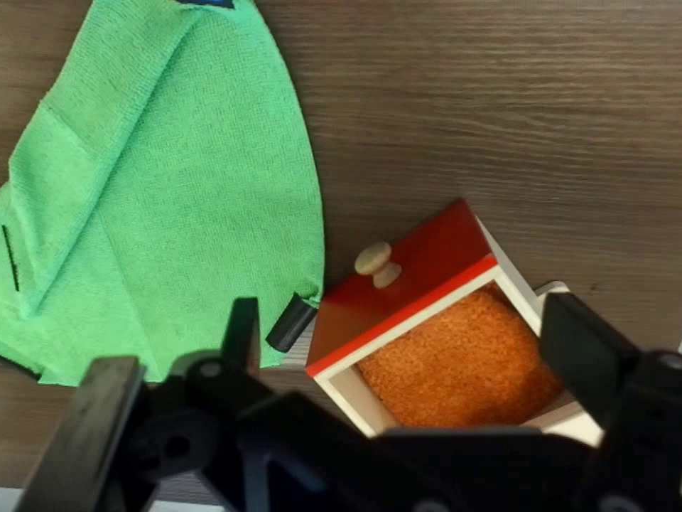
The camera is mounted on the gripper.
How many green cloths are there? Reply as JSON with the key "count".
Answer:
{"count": 1}
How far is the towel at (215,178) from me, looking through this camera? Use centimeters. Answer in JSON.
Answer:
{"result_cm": 32.1}
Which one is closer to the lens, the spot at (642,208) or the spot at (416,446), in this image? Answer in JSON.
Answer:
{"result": "spot at (416,446)"}
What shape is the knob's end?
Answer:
Rounded, like a button
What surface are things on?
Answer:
They are on a dark brown surface with a wood grain.
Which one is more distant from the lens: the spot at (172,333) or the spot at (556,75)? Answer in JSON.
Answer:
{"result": "spot at (172,333)"}
